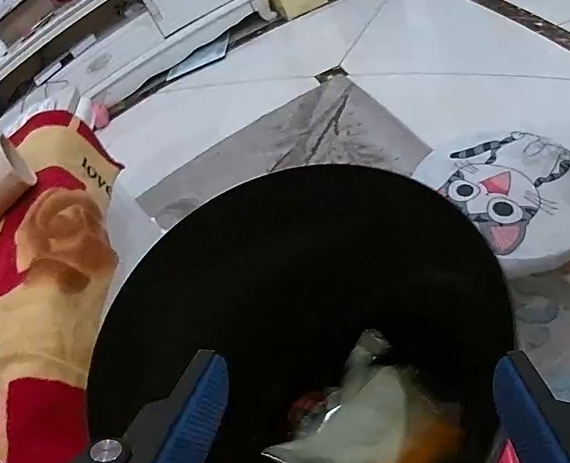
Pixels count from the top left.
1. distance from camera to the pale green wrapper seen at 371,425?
271 mm
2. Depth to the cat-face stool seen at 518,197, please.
536 mm
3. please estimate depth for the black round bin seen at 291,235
263 mm
